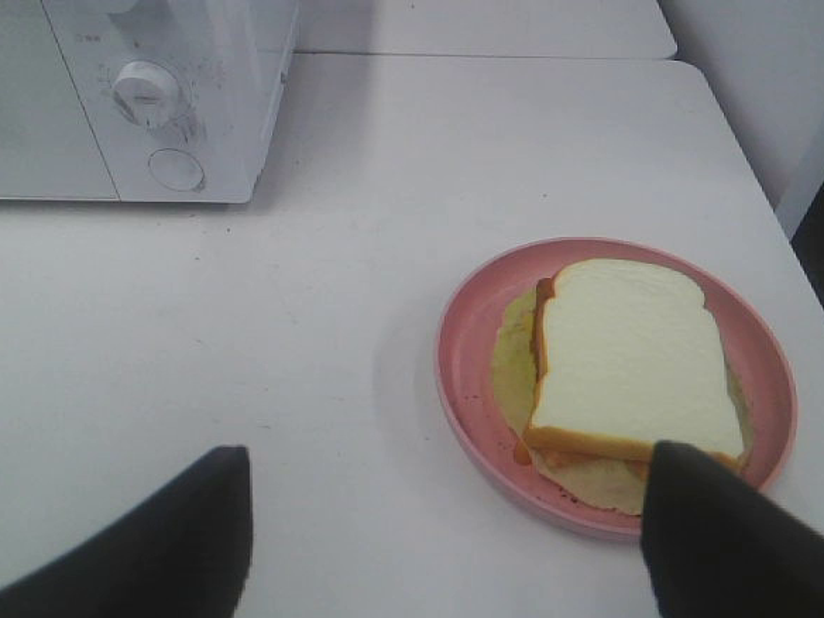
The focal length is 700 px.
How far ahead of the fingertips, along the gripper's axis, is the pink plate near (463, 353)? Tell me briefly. 294 mm from the fingertips.
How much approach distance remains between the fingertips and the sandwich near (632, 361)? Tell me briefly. 244 mm in the pointing direction.
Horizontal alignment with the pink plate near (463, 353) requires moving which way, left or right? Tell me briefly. Confirmed: right.
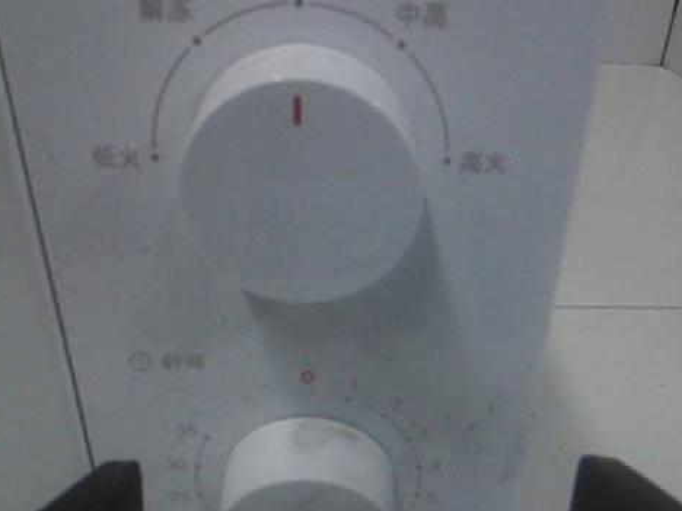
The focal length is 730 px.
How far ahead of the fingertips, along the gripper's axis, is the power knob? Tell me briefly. 6 mm from the fingertips.
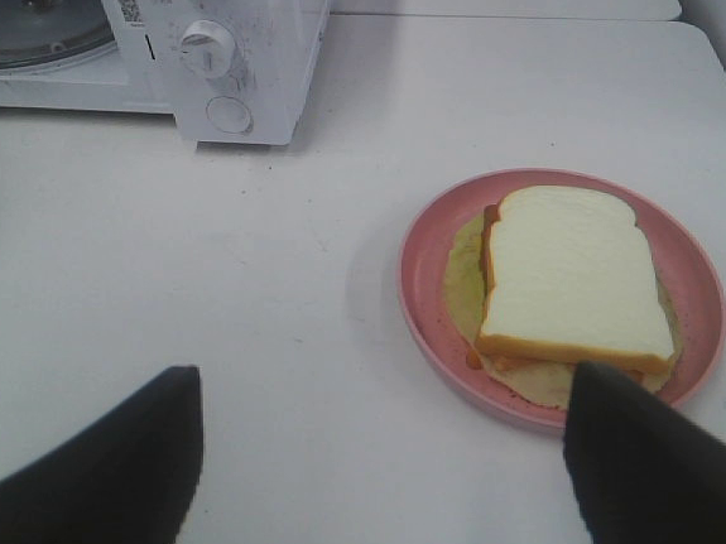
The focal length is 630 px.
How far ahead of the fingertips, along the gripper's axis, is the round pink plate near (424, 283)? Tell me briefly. 303 mm from the fingertips.
